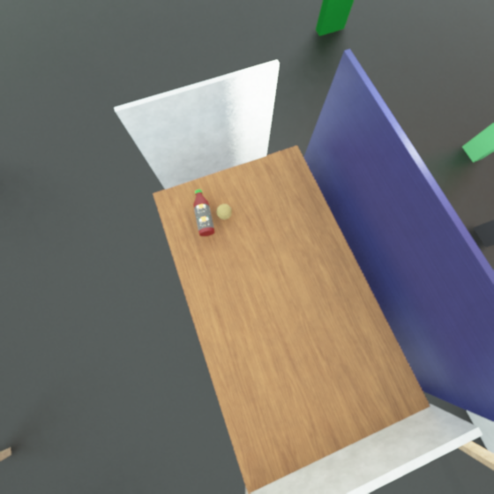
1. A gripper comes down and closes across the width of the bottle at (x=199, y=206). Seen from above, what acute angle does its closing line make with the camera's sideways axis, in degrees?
15°
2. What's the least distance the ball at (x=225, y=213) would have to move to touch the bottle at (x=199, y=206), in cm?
2.4 centimetres
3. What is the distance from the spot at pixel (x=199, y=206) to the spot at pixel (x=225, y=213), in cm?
10.7 centimetres
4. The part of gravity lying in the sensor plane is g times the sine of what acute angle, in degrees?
15°
